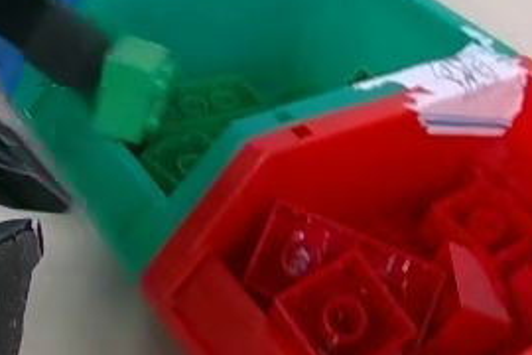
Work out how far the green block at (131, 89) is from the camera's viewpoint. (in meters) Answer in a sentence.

The green block at (131, 89) has a depth from the camera of 0.270 m.

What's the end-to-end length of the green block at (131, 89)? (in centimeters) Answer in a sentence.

The longest visible dimension of the green block at (131, 89) is 3.6 cm.

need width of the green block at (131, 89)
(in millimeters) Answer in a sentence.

The green block at (131, 89) is roughly 24 mm across.

